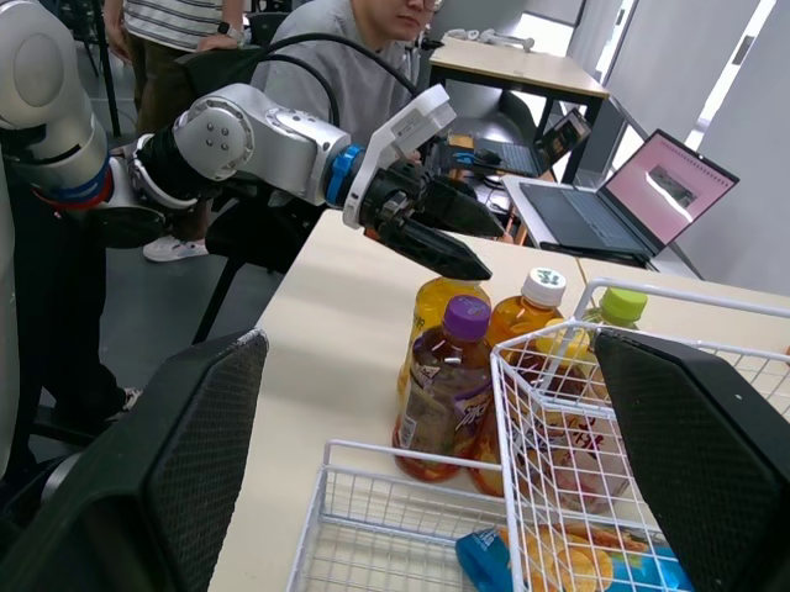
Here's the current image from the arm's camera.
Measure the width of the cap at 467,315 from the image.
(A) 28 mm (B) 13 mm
A
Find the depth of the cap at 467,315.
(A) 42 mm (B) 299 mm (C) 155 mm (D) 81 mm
B
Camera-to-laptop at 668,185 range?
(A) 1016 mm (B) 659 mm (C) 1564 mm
A
